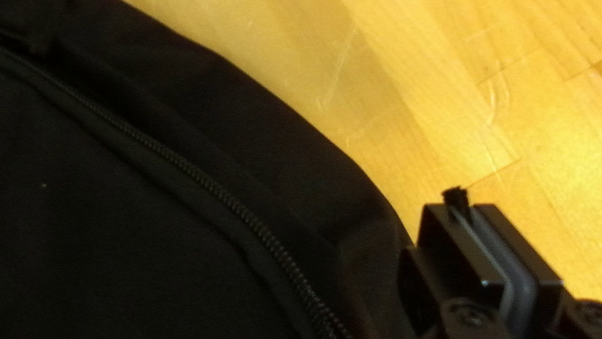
Q: depth check: pixel (490, 334) vs pixel (417, 13), which is farther
A: pixel (417, 13)
Q: Is the separation between pixel (537, 117) and the camera under 40cm?
A: Yep.
Q: Quick one: depth of pixel (411, 120) in cm?
A: 27.2
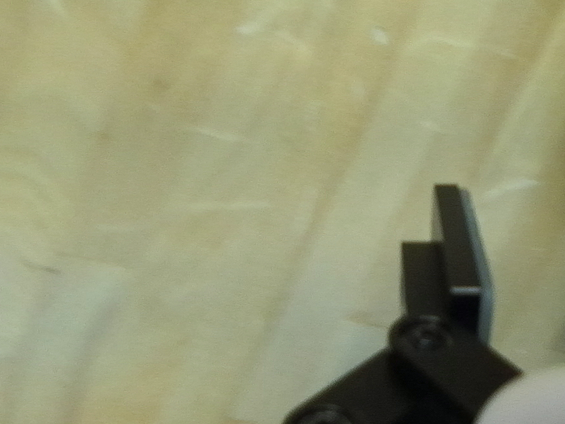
Q: depth check: pixel (244, 297) vs pixel (8, 26), which is farther
A: pixel (244, 297)
Q: Is the separation between pixel (41, 39) and the camera under 10cm?
A: Nope.
Q: Quick one: depth of pixel (76, 32) in cm?
A: 21.6
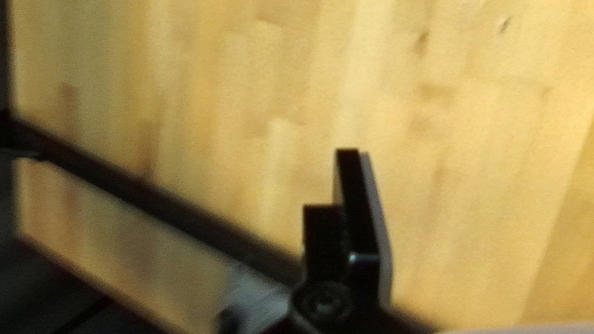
Q: depth check: pixel (60, 139) vs pixel (476, 143), which is farther
A: pixel (60, 139)
Q: Is the separation between pixel (87, 15) and the camera under 88cm?
A: Yep.
Q: Quick one: depth of pixel (451, 84) in cm?
A: 45.9
